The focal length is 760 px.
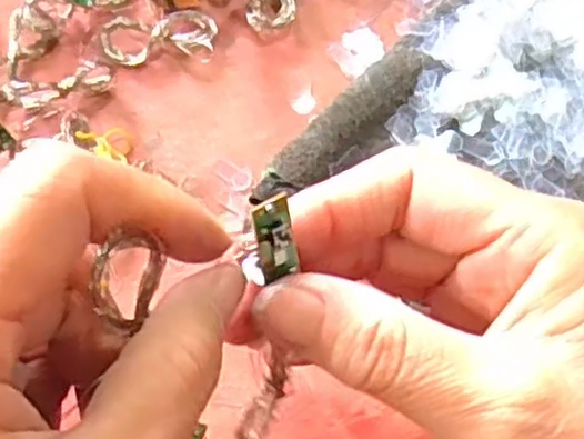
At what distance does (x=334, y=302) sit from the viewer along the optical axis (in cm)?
16.3

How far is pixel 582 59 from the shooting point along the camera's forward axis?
1.065ft

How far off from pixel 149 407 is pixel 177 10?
0.227 metres

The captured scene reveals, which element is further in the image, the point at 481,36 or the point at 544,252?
the point at 481,36

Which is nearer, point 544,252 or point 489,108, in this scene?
point 544,252

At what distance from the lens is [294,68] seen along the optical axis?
0.330 meters

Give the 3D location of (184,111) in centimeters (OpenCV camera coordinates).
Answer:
(-4.5, -4.5, 31.9)

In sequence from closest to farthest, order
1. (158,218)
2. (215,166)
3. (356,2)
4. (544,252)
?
(158,218) → (544,252) → (215,166) → (356,2)

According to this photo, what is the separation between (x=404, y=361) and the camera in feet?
0.519

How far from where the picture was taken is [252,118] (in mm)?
319

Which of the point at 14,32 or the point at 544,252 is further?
the point at 14,32

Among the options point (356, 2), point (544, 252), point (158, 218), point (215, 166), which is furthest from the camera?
point (356, 2)

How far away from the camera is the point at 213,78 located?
1.069ft

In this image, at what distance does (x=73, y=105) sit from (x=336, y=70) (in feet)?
0.368

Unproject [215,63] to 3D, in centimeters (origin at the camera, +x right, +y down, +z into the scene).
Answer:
(-3.3, -6.7, 32.8)

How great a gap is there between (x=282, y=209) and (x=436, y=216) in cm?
3.8

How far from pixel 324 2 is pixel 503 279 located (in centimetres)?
20.4

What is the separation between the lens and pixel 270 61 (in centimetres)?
33.1

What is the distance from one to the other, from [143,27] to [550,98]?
17.5 cm

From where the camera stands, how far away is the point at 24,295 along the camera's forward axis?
12.5 cm

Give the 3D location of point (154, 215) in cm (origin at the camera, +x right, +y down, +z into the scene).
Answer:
(-2.7, -0.1, 14.9)

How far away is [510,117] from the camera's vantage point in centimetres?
31.6

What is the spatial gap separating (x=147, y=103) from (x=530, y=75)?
0.161 metres
